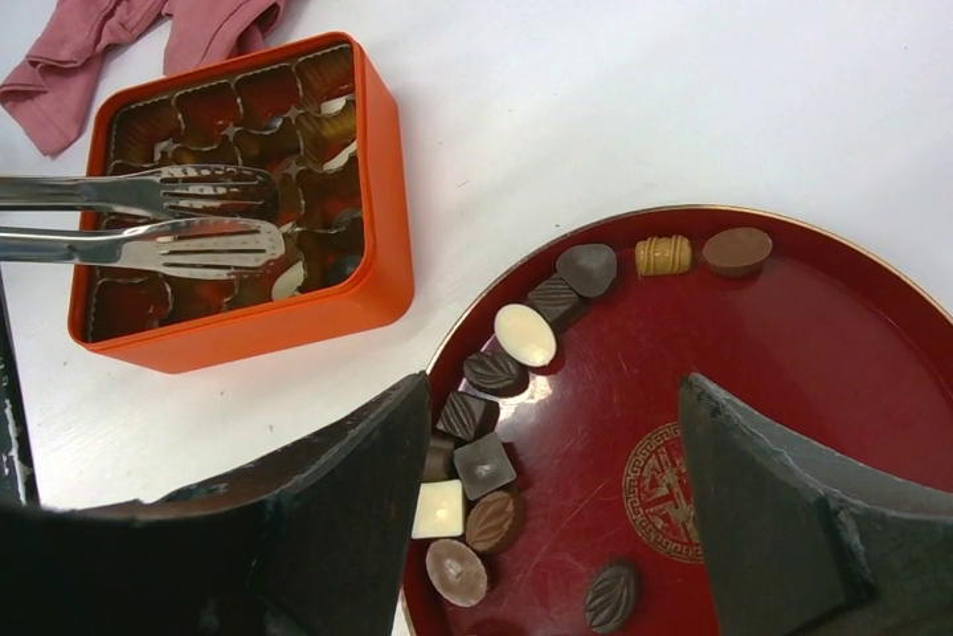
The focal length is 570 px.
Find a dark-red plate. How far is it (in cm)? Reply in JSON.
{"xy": [819, 337], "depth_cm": 30.4}
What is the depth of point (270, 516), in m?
0.07
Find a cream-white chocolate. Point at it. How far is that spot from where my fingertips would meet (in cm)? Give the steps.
Where the fingertips would meet: at (552, 384), depth: about 15.0 cm
Cream-white chocolate: at (524, 331), depth: about 31.3 cm
Ahead = object depth - fingertip depth = 31.3 - 15.0 = 16.3 cm
Right of the fingertips: about -1.7 cm
Down from the fingertips: about -1.0 cm
Distance = sqrt(ahead^2 + right^2 + down^2) = sqrt(16.3^2 + (-1.7)^2 + (-1.0)^2) = 16.4 cm
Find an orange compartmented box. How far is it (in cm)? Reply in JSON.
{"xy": [286, 111], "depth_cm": 38.2}
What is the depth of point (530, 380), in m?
0.32
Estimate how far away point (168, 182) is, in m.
0.27
